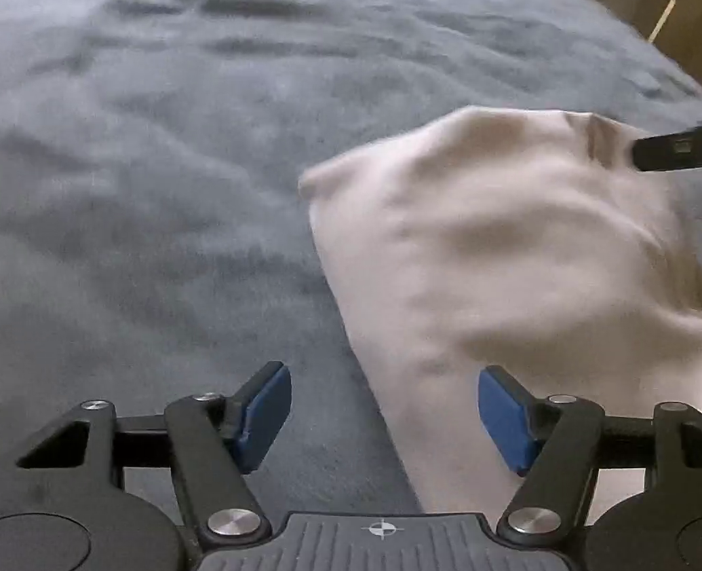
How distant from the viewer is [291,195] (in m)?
0.264

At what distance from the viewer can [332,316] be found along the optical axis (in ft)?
0.735

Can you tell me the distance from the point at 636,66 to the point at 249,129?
1.859 feet

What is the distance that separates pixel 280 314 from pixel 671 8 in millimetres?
1416

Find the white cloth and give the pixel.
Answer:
(518, 270)

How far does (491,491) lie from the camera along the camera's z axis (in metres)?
0.146

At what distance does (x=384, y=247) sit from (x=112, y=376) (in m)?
0.118

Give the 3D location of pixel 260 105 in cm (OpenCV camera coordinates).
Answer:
(-5.9, -11.4, 30.8)

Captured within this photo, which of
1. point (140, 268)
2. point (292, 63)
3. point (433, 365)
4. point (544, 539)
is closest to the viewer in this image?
point (544, 539)

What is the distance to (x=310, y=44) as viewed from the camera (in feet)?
1.213

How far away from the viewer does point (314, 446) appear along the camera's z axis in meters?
0.187

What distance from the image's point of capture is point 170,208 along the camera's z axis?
0.788ft

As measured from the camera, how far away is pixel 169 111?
0.936 feet

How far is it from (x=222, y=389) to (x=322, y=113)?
0.647ft

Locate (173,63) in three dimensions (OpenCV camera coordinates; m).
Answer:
(-0.127, -0.153, 0.319)

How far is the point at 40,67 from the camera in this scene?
0.287 m

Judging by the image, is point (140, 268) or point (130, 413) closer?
point (130, 413)

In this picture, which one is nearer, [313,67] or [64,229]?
[64,229]
